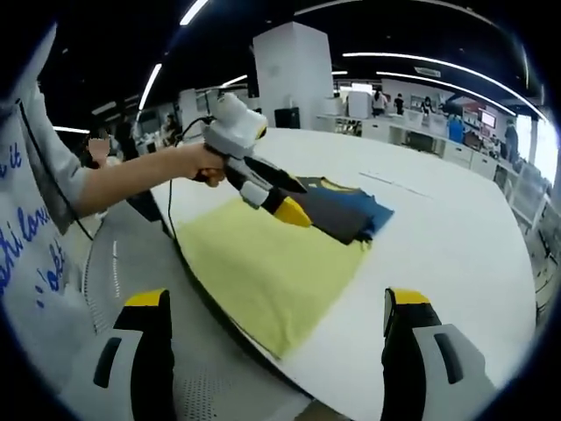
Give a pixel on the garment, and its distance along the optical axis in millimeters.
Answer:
[350,209], 401 millimeters

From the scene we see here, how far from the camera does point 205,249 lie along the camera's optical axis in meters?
0.348

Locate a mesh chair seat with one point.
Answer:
(219, 395)

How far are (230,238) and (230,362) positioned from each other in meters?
0.245

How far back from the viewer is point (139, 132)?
171.18 inches

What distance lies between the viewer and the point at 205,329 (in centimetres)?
22.0

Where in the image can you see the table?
[456,254]

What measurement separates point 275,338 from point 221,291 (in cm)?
11.4

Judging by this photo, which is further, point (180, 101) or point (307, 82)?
point (180, 101)

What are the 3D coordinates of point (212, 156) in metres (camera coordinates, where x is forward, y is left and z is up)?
(0.231, 0.086, 0.073)

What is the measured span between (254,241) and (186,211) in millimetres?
257

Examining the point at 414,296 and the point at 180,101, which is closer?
the point at 414,296

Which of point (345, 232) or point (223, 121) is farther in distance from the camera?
point (345, 232)

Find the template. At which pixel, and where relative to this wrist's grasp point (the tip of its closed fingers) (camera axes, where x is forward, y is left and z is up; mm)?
(272,267), offset (170, 19, -38)

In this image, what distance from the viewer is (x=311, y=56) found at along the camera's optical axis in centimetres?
229.5

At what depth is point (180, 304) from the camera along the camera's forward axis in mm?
253

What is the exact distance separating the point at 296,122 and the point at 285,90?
2.064 ft

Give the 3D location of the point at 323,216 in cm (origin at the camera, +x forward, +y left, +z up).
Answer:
(39.6, -10.2, -1.0)

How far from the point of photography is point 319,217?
0.393 meters

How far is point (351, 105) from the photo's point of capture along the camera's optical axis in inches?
83.13

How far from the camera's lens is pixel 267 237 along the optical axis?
364 millimetres
